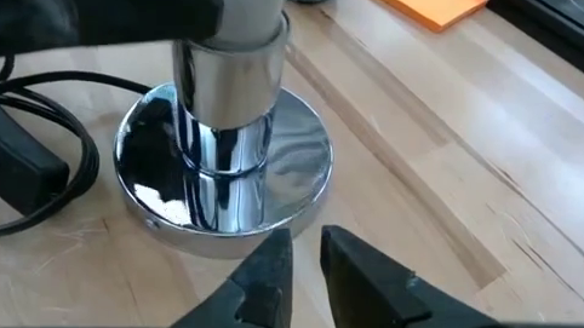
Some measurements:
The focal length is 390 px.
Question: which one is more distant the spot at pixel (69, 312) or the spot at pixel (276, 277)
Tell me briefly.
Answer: The spot at pixel (69, 312) lies farther out.

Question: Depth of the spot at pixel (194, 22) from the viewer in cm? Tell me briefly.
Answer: 11.0 centimetres.

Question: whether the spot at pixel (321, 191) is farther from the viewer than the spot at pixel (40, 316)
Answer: Yes

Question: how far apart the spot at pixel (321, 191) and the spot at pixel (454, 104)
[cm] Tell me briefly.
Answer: Straight line: 12.1 centimetres.

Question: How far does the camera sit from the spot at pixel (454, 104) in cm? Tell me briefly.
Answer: I'd say 24.1 centimetres.

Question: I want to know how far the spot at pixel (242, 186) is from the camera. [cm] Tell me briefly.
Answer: It's about 16.1 centimetres away.

